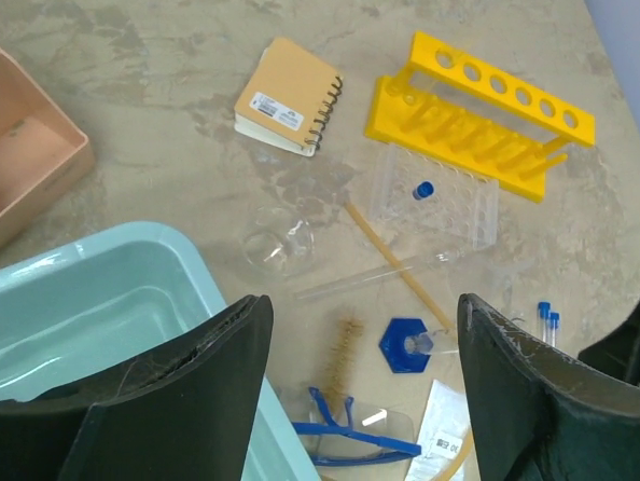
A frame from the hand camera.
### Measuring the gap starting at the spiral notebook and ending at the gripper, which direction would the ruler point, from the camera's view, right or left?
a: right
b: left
a

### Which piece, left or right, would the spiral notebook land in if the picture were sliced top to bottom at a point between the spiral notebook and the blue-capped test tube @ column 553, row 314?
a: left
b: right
a

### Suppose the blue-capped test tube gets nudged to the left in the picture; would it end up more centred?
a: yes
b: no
a

